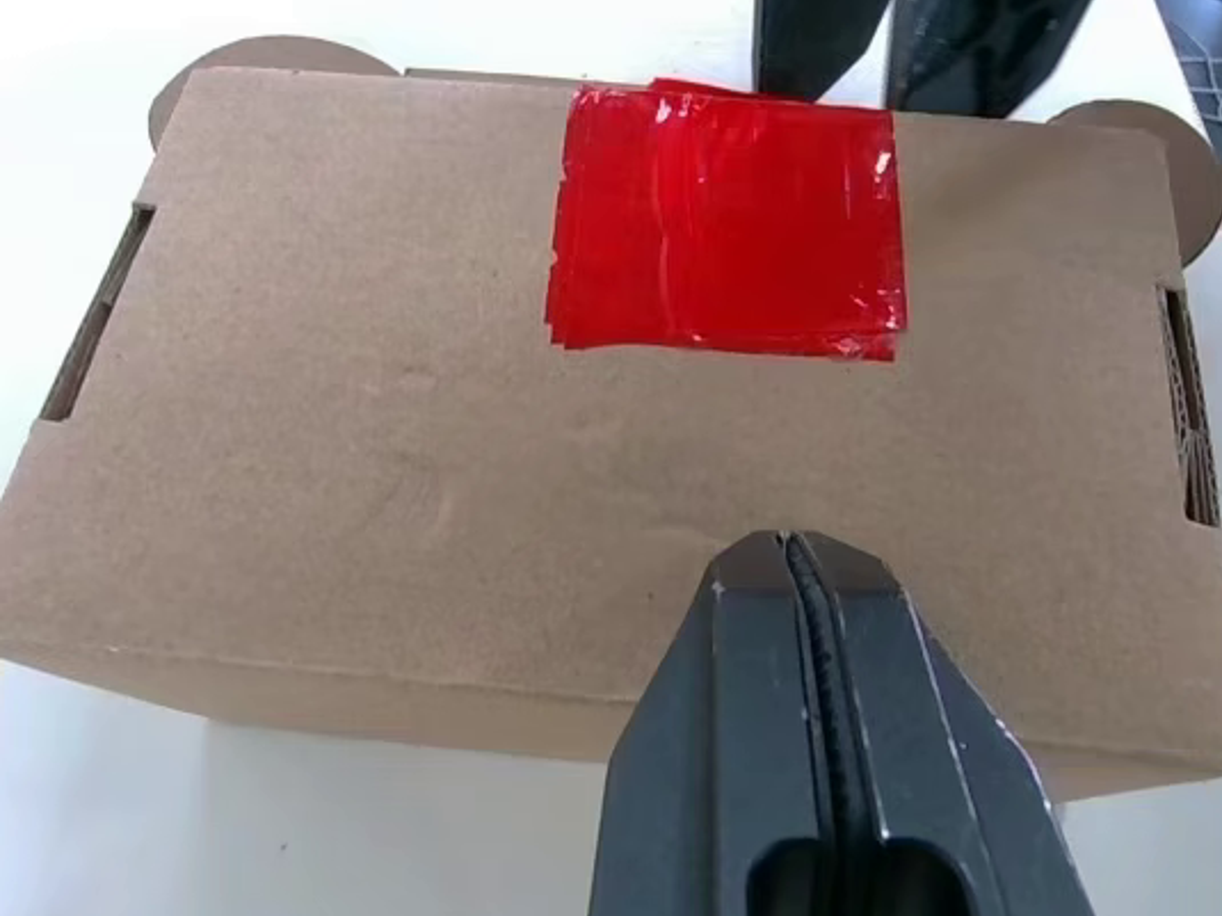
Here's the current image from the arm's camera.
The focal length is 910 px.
Compute the position of the red tape relative to the camera in cm. Axis convention: x right, y down, z forward.

(0.0, -3.7, 11.9)

